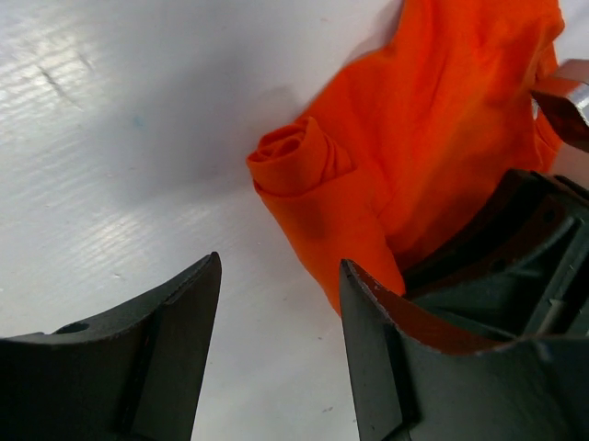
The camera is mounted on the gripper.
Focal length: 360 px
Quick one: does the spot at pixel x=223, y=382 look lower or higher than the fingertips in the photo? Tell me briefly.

In the photo, the spot at pixel x=223, y=382 appears lower than the fingertips.

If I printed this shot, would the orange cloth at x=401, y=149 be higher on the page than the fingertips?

yes

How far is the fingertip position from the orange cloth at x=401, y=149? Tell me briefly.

roughly 11.6cm

